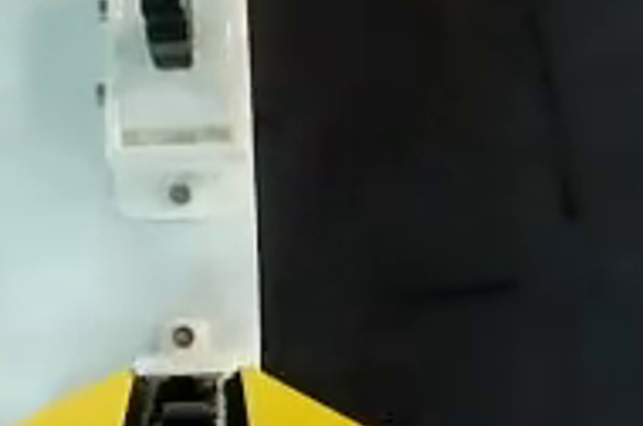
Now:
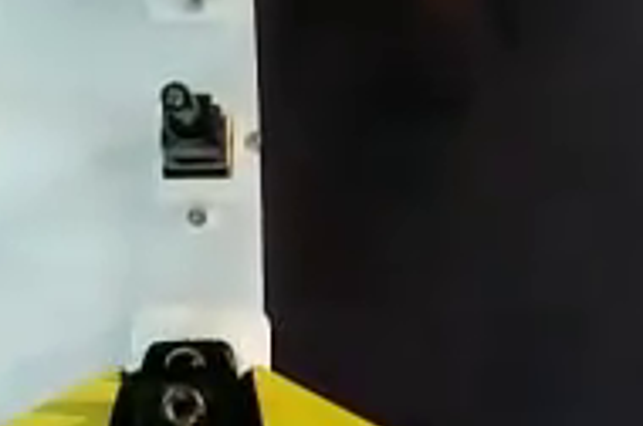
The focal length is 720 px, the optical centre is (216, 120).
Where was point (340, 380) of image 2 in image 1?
out of view
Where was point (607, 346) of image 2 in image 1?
out of view
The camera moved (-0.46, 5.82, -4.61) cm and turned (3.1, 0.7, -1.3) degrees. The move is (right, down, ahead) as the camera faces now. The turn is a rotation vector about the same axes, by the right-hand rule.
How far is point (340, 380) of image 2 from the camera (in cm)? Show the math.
Same point in image 1: out of view, so can't triangulate
Depth by eye ≈ 17.7 cm
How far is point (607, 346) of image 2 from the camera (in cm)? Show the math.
Same point in image 1: out of view, so can't triangulate
Depth by eye ≈ 18.0 cm
